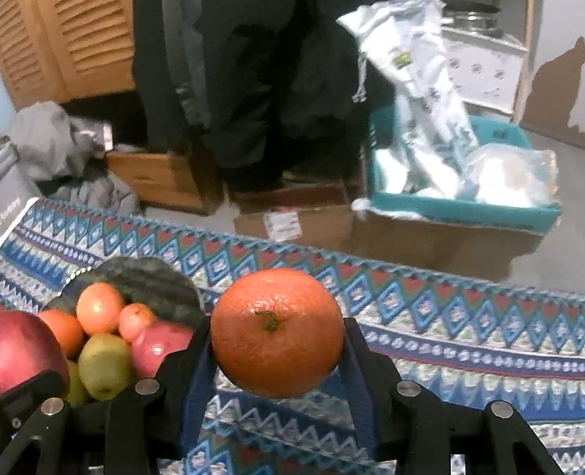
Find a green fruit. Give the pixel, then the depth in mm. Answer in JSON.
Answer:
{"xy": [106, 365], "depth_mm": 248}

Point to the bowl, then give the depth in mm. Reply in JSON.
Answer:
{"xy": [156, 281], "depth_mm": 365}

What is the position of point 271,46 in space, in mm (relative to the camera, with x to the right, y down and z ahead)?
(-31, -306, 459)

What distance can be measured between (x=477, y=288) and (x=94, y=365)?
393 mm

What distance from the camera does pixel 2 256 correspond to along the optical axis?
0.40m

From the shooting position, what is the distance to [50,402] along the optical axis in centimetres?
5.8

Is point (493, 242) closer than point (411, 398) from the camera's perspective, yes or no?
No

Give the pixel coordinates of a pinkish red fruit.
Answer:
(159, 347)

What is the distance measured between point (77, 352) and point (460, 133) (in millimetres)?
670

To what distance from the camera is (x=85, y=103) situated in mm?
817

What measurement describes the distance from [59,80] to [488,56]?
3.573 ft

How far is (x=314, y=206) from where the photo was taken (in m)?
0.75

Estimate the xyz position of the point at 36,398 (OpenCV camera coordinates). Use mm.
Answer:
(-115, 73, 99)

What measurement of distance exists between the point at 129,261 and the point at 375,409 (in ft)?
1.14

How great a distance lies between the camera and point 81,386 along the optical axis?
0.25 meters

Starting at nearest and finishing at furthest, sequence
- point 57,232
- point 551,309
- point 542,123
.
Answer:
point 551,309 < point 57,232 < point 542,123

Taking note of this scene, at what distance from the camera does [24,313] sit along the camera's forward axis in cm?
13.0

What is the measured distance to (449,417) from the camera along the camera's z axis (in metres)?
0.07

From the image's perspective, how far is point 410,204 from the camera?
0.47 m

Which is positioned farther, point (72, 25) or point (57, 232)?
point (72, 25)
